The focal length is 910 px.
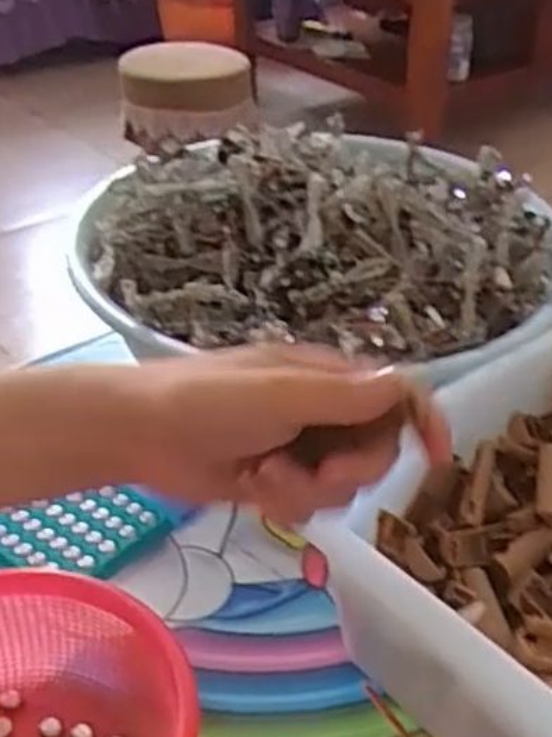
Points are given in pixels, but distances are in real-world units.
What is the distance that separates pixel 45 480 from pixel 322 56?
2.10 metres

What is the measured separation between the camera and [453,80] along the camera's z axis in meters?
2.20

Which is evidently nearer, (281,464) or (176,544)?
(281,464)

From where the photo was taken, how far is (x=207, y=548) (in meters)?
0.53

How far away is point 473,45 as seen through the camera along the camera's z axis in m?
2.09

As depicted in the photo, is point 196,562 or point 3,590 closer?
point 3,590

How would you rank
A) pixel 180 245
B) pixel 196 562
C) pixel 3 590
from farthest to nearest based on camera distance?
pixel 180 245, pixel 196 562, pixel 3 590

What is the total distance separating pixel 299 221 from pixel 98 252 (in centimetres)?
12.4

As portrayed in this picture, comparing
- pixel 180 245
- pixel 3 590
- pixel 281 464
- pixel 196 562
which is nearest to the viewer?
pixel 281 464

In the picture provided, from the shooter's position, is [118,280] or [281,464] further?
[118,280]

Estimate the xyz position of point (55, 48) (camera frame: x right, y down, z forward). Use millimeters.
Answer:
(-524, -762, 2392)

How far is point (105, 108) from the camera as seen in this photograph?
2.12 m

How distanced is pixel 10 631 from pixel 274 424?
224 millimetres

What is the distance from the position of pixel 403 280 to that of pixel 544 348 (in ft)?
0.34

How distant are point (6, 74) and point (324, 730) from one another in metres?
2.18

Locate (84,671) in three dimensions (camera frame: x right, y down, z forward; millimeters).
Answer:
(-98, 156, 462)

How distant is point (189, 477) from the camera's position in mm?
350

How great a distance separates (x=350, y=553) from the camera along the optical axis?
0.39 m

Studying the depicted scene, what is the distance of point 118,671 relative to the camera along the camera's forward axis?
0.46 meters

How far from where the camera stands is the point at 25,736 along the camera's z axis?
1.406 ft

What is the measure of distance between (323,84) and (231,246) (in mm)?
1899

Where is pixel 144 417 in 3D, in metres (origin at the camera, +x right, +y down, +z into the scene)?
(-0.046, 0.019, 0.332)

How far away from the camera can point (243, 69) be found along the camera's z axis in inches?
77.10
